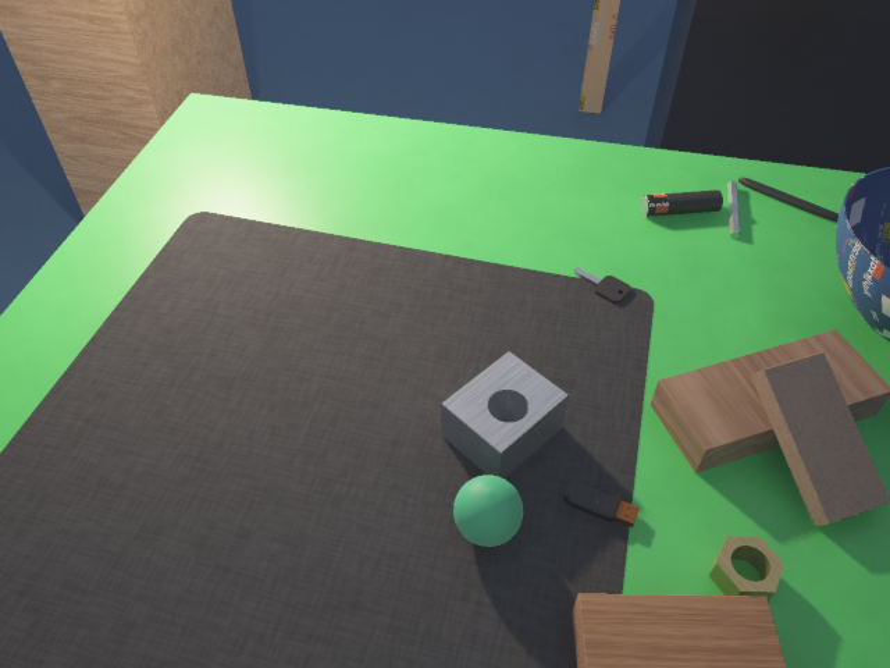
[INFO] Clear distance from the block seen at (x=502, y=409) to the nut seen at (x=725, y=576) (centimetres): 12
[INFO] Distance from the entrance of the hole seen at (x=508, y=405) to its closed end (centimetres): 3
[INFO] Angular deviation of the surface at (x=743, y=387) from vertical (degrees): 90
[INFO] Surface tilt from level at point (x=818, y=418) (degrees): 26
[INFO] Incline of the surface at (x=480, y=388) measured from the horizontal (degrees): 0
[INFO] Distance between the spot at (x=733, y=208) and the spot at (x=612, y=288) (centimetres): 15
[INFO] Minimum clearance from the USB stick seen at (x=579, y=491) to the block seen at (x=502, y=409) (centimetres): 3
